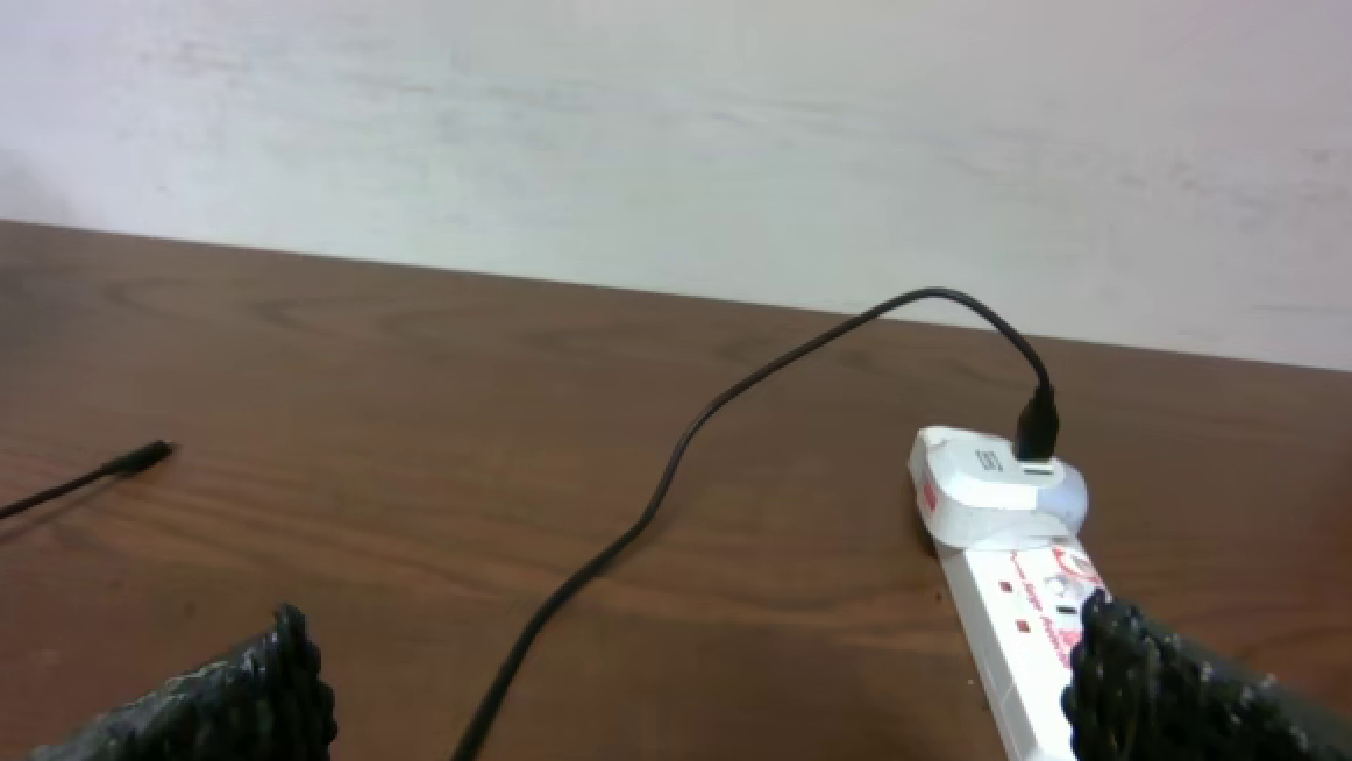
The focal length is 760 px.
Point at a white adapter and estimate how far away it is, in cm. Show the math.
Pixel: (1001, 503)
Endpoints: (965, 630), (1098, 582)
Size in pixels = √((1098 − 965)² + (630 − 582)²) = 141 px
Actual size ≈ 6.3 cm
Depth = focal length × actual size ÷ size in pixels = 760 × 6.3 ÷ 141 = 34.0 cm
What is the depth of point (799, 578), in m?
0.347
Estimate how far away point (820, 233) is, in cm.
58.7
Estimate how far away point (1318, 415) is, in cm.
53.6
